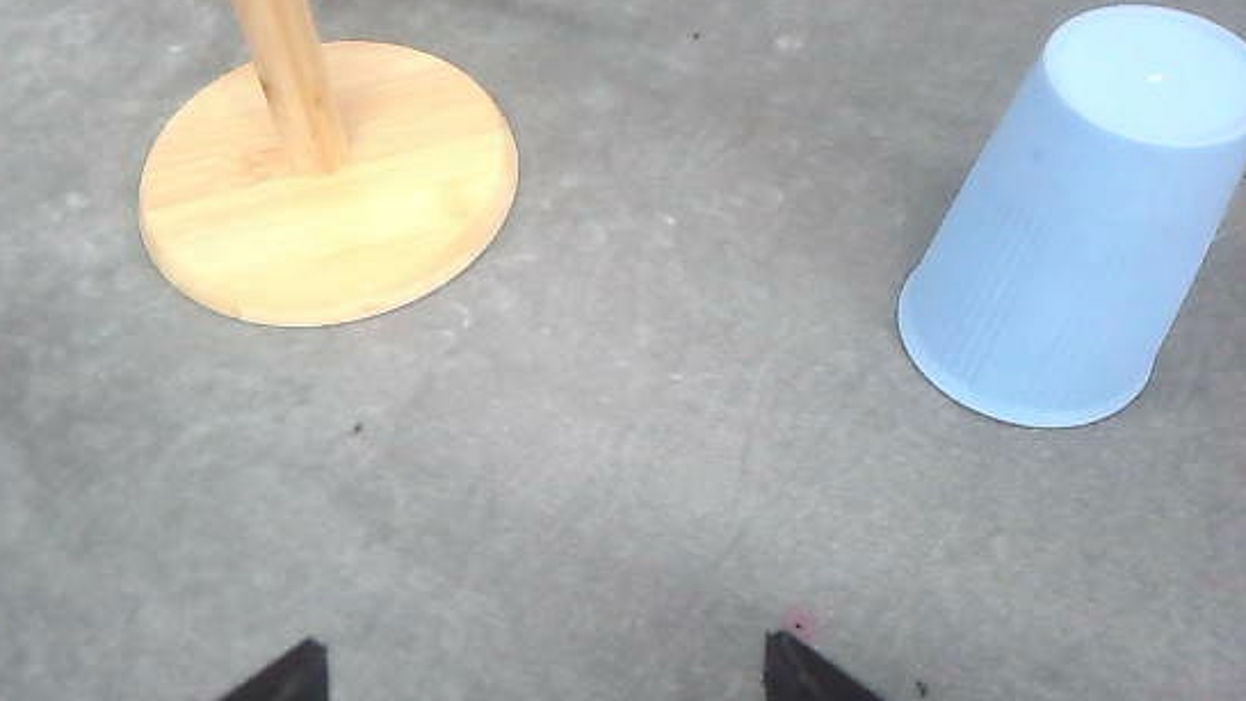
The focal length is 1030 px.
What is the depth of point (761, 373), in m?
0.356
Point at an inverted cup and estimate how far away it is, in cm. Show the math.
Location: (1071, 222)
Edges: (982, 152), (1197, 277)
Size in the image = √((1197 - 982)² + (277 - 152)²) = 249 px
Actual size ≈ 7.0 cm
Distance = focal length × actual size / size in the image = 1030 × 7.0 / 249 = 29.0 cm
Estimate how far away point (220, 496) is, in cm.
34.2
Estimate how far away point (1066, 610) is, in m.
0.304
